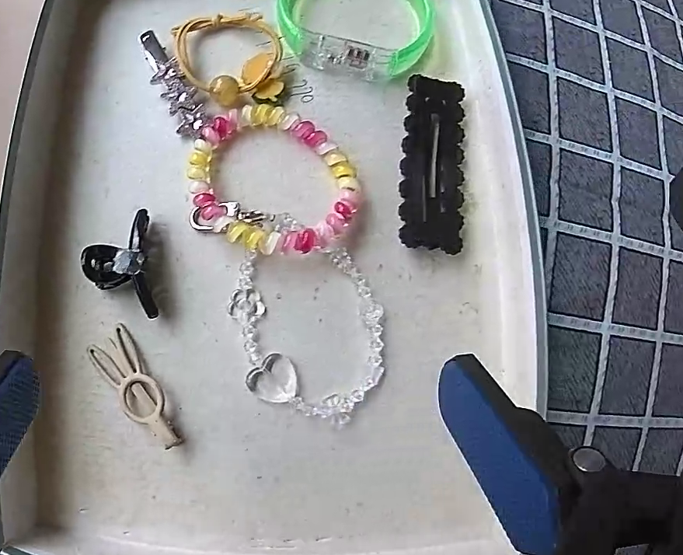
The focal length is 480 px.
A straight line from the black snap clip at (432, 161) to the surface at (203, 36) would be 0.126 m long.
The distance from the camera to the black snap clip at (432, 161) comes out to 0.203 m.
The range from the camera to the silver star clip at (173, 87) is 0.192 m.
The distance from the camera to the cream rabbit-ear clip at (135, 390) comes out to 0.181 m.
Out of the surface at (7, 72) and the tray at (30, 152), closest to the camera is the tray at (30, 152).
The surface at (356, 220) sits 0.201 m from the camera.
The surface at (203, 36) has a depth from the camera of 0.206 m.
